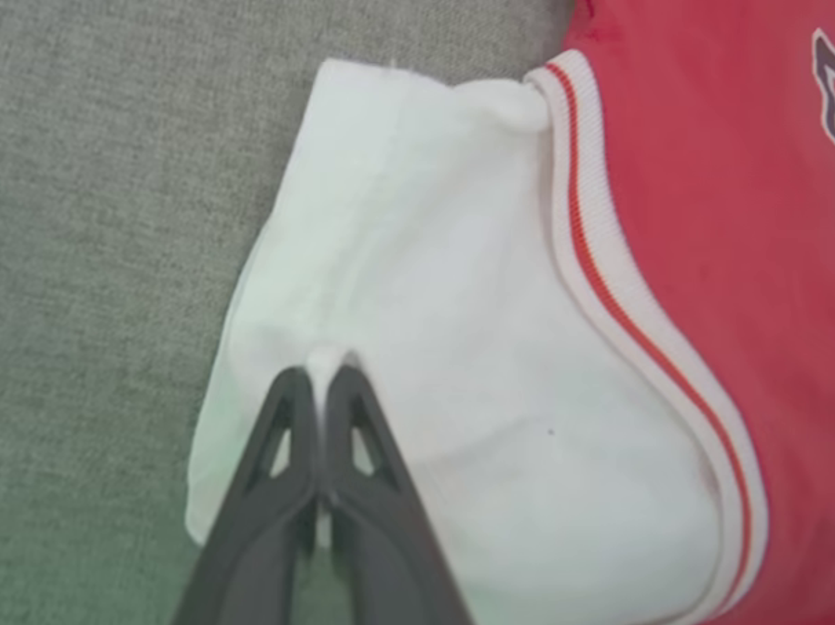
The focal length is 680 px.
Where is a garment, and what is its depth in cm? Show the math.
Location: (398, 274)
Edge pixels: (256, 245), (718, 534)
Size in the image = sqrt((718 - 256)^2 + (534 - 245)^2) = 545 px
Actual size: about 10.5 cm
Distance from the camera = focal length * actual size / size in the image = 680 * 10.5 / 545 = 13.1 cm
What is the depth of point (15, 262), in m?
0.12
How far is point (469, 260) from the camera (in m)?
0.14
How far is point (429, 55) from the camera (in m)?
0.15
